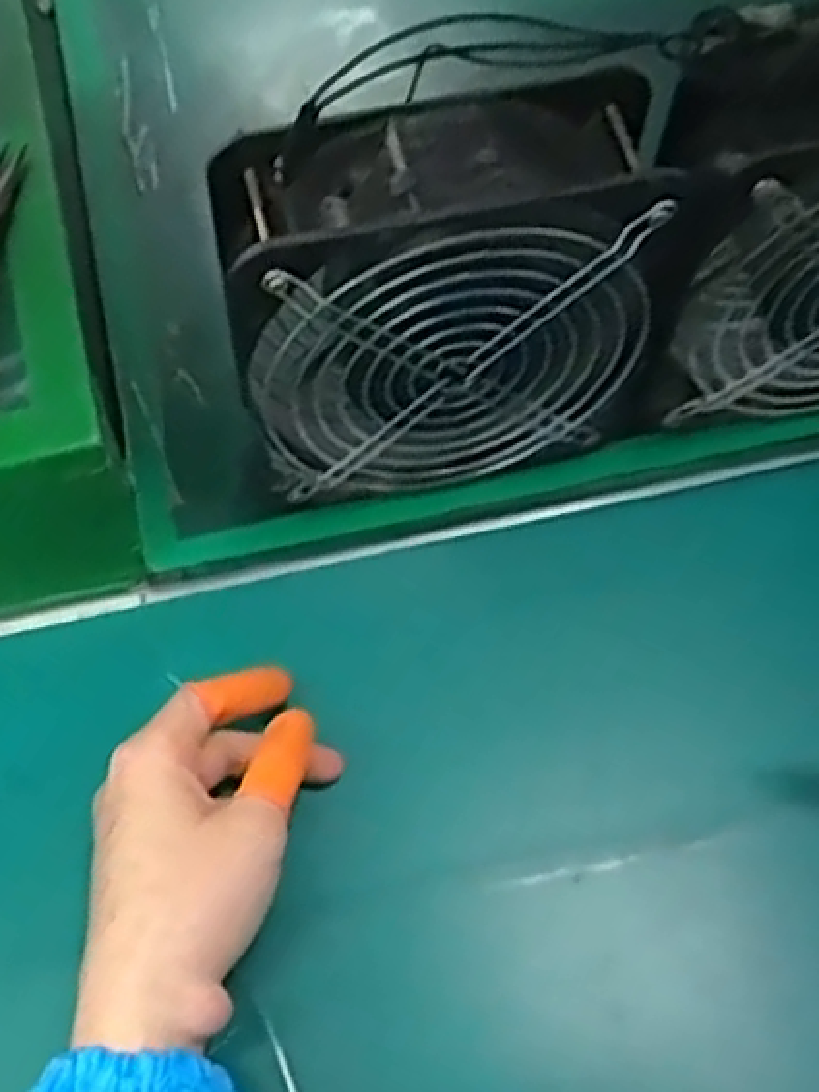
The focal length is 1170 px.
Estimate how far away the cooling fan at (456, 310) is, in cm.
42.5
